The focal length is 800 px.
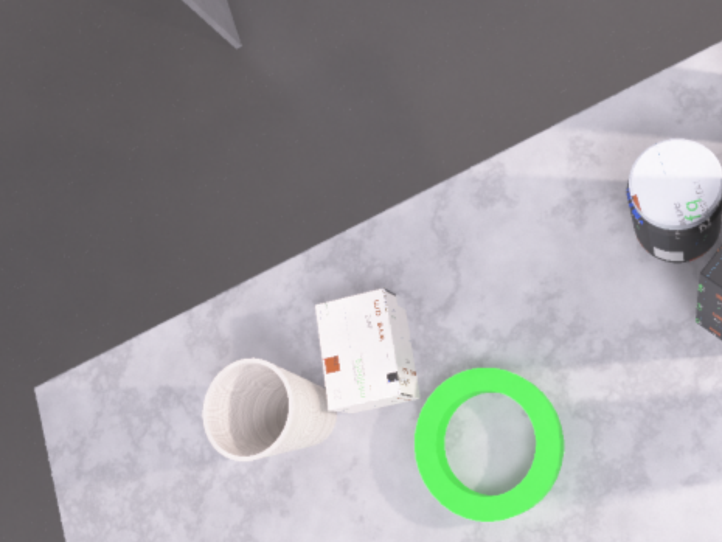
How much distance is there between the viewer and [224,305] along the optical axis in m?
0.73

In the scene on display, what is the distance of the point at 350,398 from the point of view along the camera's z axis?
0.61 metres

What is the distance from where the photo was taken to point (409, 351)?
0.65 meters

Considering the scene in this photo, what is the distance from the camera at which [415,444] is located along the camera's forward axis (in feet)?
2.01

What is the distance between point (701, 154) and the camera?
1.630 ft

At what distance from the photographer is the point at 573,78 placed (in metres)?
1.49

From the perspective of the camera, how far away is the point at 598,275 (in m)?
0.61

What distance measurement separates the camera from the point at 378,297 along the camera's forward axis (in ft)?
2.04

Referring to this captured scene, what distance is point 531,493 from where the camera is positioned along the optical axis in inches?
22.58
